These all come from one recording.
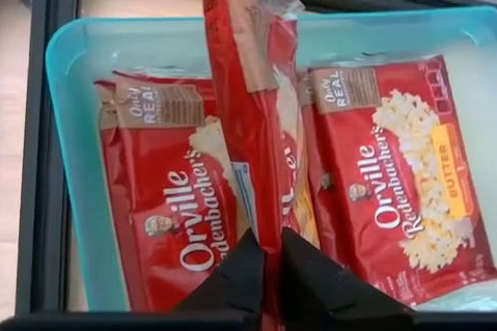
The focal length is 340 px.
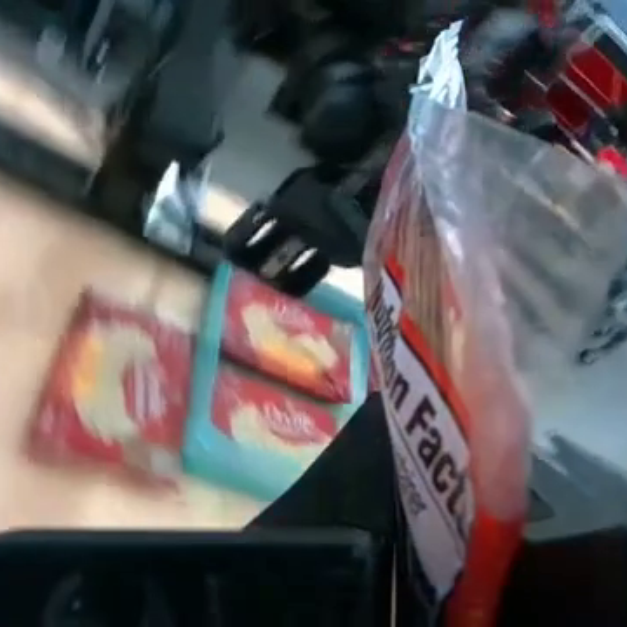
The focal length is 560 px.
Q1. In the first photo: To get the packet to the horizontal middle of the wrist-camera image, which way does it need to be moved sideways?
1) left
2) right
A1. 1)

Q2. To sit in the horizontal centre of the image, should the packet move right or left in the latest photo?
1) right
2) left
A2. 1)

